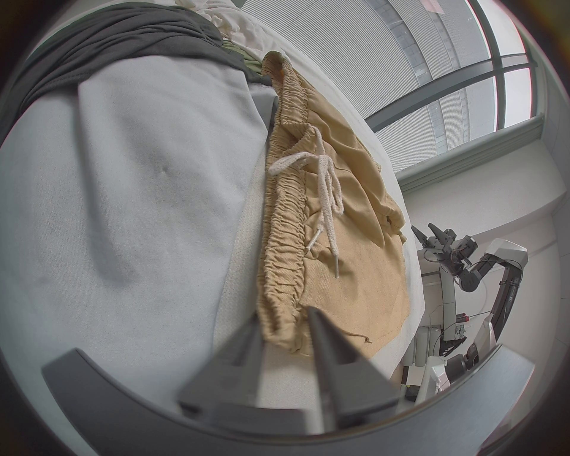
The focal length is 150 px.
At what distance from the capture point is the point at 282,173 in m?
0.115

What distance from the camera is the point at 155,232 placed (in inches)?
2.22

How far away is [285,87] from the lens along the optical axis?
0.411ft

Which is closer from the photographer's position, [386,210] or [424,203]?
[386,210]

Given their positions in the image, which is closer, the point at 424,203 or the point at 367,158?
the point at 367,158

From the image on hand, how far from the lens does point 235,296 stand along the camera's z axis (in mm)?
86

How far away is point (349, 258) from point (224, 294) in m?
0.113

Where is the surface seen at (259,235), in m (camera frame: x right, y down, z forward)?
(-0.018, 0.005, 0.106)

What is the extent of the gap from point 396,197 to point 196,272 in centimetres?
83.7

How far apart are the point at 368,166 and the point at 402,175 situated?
1838mm

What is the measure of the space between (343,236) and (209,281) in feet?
0.399

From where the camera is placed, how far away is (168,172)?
62 mm

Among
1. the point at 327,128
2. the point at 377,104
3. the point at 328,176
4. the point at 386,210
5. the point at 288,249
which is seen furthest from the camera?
the point at 377,104

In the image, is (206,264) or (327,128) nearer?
(206,264)

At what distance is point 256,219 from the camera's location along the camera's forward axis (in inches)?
4.24

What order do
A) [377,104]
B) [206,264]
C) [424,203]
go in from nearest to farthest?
[206,264] < [377,104] < [424,203]

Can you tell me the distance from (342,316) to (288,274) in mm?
71

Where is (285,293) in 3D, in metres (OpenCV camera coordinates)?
(0.000, 0.036, 0.081)

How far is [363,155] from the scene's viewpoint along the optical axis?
16.9 centimetres

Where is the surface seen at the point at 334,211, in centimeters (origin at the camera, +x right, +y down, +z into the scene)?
(4.5, -1.6, 13.4)

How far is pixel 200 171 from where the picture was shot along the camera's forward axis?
7.6cm

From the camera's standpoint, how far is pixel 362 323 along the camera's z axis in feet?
0.456

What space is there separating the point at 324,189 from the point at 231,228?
0.232 feet
